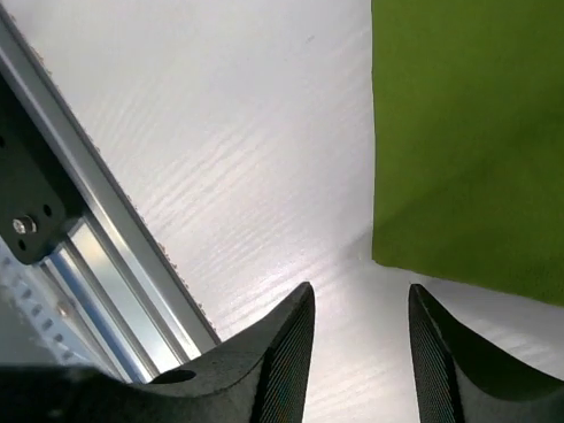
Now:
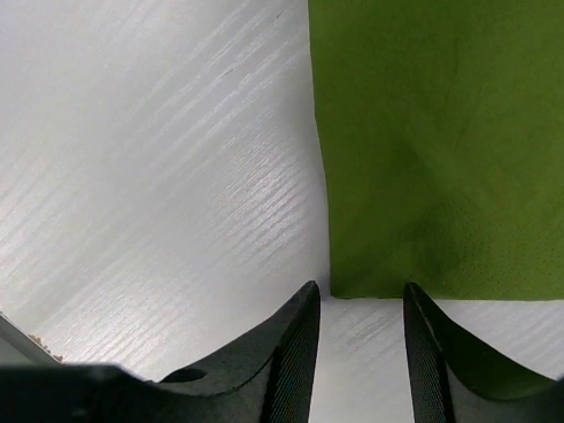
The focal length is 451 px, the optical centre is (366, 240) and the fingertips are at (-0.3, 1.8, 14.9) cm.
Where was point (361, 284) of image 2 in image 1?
[398, 255]
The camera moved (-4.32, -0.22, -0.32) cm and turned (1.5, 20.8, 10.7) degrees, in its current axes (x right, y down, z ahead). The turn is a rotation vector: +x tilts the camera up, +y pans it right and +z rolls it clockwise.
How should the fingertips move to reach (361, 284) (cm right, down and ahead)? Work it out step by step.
Match in image 1: (398, 255)
Lens distortion: small
Without the rotation = (398, 255) rotated by (-1.5, -20.8, -10.7) degrees = (235, 277)
Disparity in x = 235 - 361 = -126 px
Pixels from centre = 235 - 366 = -131 px
Depth = (focal length * move right - pixels from centre * move ahead) / disparity = (451 * (-4.32) - (-131) * (-0.32)) / (-126) = (-1948.32 - 41.92) / (-126) = -1990.24 / (-126) = 15.8 cm
Right of the camera = (x - centre x) * depth / focal length = (361 - 366) * 15.8 / 451 = -0.2 cm
Down from the camera = (y - centre y) * depth / focal length = (284 - 240) * 15.8 / 451 = 1.5 cm
Offset = (right, down, depth) - fingertips = (-0.2, 1.5, 15.8) - (-0.3, 1.8, 14.9) = (0.1, -0.3, 0.9) cm
Would closing now pinch that exact spot? maybe
